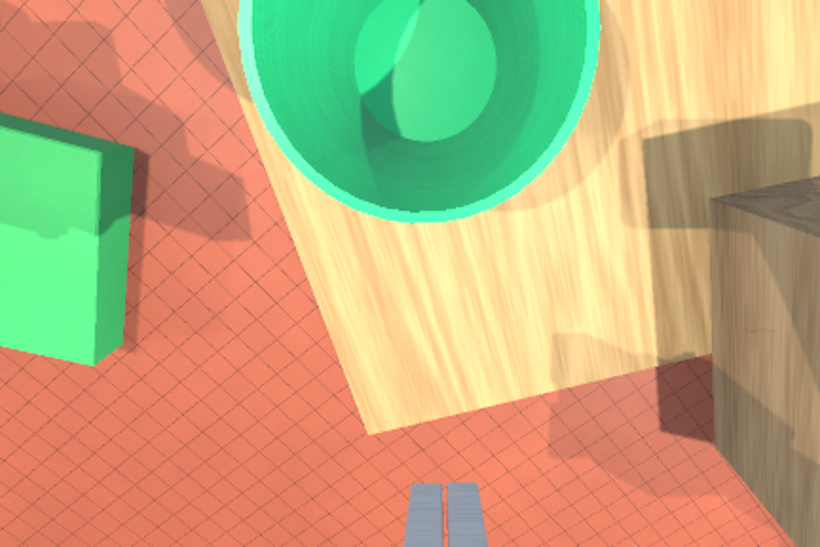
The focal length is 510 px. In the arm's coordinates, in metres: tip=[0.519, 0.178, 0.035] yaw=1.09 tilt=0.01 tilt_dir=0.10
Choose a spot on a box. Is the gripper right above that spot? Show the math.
Box: pixel (40, 236)
Going straight down, the gripper lands at: (439, 290)
Error right in the image ≈ -0.150 m
Error up in the image ≈ 0.032 m
Image right, in the arm's axes = (cos(yaw), sin(yaw)) = (cos(1.09), sin(1.09)) = (0.462, 0.887)
Image up, in the arm's axes = (-sin(yaw), cos(yaw)) = (-0.887, 0.462)
Move = error right × image right + error up × image up = -0.150 × (0.462, 0.887) + 0.032 × (-0.887, 0.462) = (-0.098, -0.118) m
Goal = tip + move = (0.519, 0.178) + (-0.098, -0.118) = (0.421, 0.060) m
Distance to move = √((-0.098)² + (-0.118)²) = 0.153 m
Lined up (within 0.02 m)? 0.153 ≥ 0.02, so no
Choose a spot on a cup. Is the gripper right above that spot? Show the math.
Cup: pixel (420, 59)
Going straight down, the gripper lands at: (439, 290)
Error right in the image ≈ -0.006 m
Error up in the image ≈ 0.092 m
Image right, in the arm's axes = (cos(yaw), sin(yaw)) = (cos(1.09), sin(1.09)) = (0.462, 0.887)
Image up, in the arm's axes = (-sin(yaw), cos(yaw)) = (-0.887, 0.462)
Move = error right × image right + error up × image up = -0.006 × (0.462, 0.887) + 0.092 × (-0.887, 0.462) = (-0.084, 0.037) m
Goal = tip + move = (0.519, 0.178) + (-0.084, 0.037) = (0.435, 0.215) m
Distance to move = √((-0.084)² + 0.037²) = 0.092 m
Lined up (within 0.02 m)? 0.092 ≥ 0.02, so no
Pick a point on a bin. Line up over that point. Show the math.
Bin: pixel (809, 361)
Going straight down, the gripper lands at: (439, 290)
Error right in the image ≈ 0.119 m
Error up in the image ≈ -0.004 m
Image right, in the arm's axes = (cos(yaw), sin(yaw)) = (cos(1.09), sin(1.09)) = (0.462, 0.887)
Image up, in the arm's axes = (-sin(yaw), cos(yaw)) = (-0.887, 0.462)
Move = error right × image right + error up × image up = 0.119 × (0.462, 0.887) + (-0.004) × (-0.887, 0.462) = (0.059, 0.104) m
Goal = tip + move = (0.519, 0.178) + (0.059, 0.104) = (0.578, 0.282) m
Distance to move = √(0.059² + 0.104²) = 0.120 m
Lined up before moving (within 0.02 m)? 0.120 ≥ 0.02, so no
